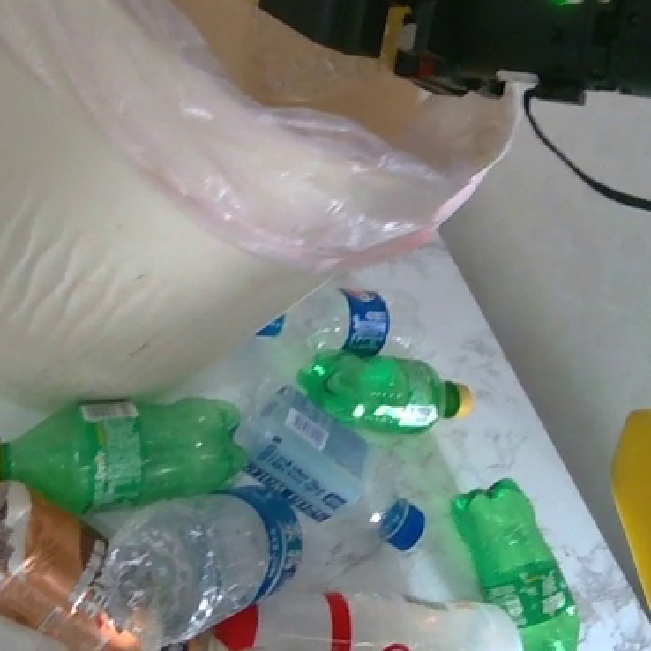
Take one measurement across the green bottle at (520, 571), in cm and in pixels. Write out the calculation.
Actual size ≈ 5.9 cm
Edges: (481, 589), (552, 558)
Size in pixels = √((552 - 481)² + (589 - 558)²) = 77 px
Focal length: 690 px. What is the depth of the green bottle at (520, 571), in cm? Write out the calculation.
Distance = focal length · actual size / size in pixels = 690 · 5.9 / 77 = 52.9 cm
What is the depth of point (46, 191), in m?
0.279
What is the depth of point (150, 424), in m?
0.405
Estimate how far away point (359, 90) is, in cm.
37.6
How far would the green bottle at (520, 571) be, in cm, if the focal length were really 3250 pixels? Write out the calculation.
Distance = focal length · actual size / size in pixels = 3250 · 5.9 / 77 = 249.0 cm
